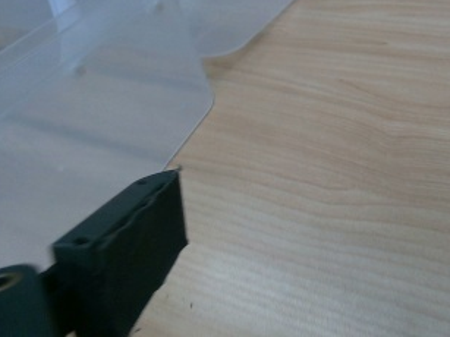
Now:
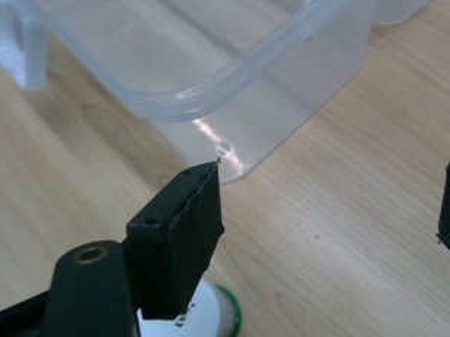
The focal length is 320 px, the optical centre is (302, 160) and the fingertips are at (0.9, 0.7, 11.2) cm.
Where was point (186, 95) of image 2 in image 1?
out of view
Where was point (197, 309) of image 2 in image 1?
out of view
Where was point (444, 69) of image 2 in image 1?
[300, 76]
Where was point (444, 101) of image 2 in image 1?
[307, 104]
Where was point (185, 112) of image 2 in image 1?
out of view
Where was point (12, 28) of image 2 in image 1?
out of view
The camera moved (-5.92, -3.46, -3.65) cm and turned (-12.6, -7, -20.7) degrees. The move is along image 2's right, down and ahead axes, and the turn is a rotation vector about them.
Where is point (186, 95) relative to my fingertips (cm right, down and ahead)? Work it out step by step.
Match in image 1: out of view, so can't triangulate
Depth by eye ≈ 14.0 cm
Right of the camera = (x - centre x) · depth / focal length = (186 - 302) · 14.0 / 320 = -5.1 cm
Down from the camera = (y - centre y) · depth / focal length = (95 - 160) · 14.0 / 320 = -2.8 cm
From the fingertips = (right, down, depth) - fingertips = (-5.1, -2.8, 14.0) - (0.9, 0.7, 11.2) = (-6.0, -3.5, 2.8) cm
Is that point where the fingertips would close? no
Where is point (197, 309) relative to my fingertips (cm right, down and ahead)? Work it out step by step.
Match in image 1: out of view, so can't triangulate
Depth by eye ≈ 14.3 cm
Right of the camera = (x - centre x) · depth / focal length = (197 - 302) · 14.3 / 320 = -4.7 cm
Down from the camera = (y - centre y) · depth / focal length = (309 - 160) · 14.3 / 320 = 6.7 cm
From the fingertips = (right, down, depth) - fingertips = (-4.7, 6.7, 14.3) - (0.9, 0.7, 11.2) = (-5.6, 6.0, 3.1) cm
Is that point where the fingertips would close? no
